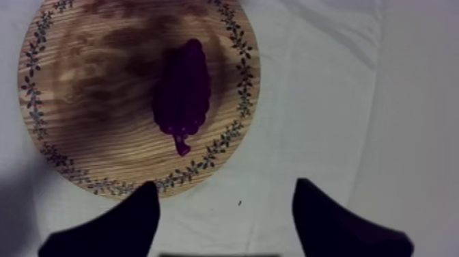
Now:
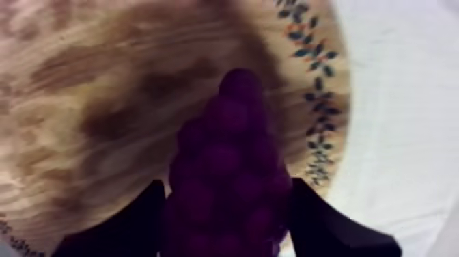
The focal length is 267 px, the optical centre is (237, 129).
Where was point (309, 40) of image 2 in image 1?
[239, 41]
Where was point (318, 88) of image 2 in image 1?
[243, 63]
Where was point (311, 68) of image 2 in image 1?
[240, 53]
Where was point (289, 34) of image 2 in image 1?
[230, 37]
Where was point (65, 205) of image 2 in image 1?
[98, 117]
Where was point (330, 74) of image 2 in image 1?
[249, 57]
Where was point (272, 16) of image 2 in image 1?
[224, 28]
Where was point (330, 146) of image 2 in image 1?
[250, 94]
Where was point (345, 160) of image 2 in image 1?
[259, 109]
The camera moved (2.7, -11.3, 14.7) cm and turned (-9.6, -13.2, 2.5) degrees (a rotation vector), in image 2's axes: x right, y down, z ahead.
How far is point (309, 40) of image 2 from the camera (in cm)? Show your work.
Match in image 1: (239, 41)
Lens distortion: too large to triangulate
Depth ≈ 14.0 cm
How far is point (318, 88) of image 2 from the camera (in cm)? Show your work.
Match in image 1: (243, 63)
Lens distortion: small
Corrected for the turn = (243, 63) rotated by (9.6, 13.2, -2.5) degrees = (304, 8)
Shift in y = 8 − 88 = -80 px
Pixels from centre = 8 − 129 = -121 px
Depth = (focal length × move down − pixels from centre × move ahead) / shift = (267 × (-11.3) − (-121) × 14.7) / (-80) = (-3017.1 − (-1778.7)) / (-80) = -1238.4 / (-80) = 15.5 cm
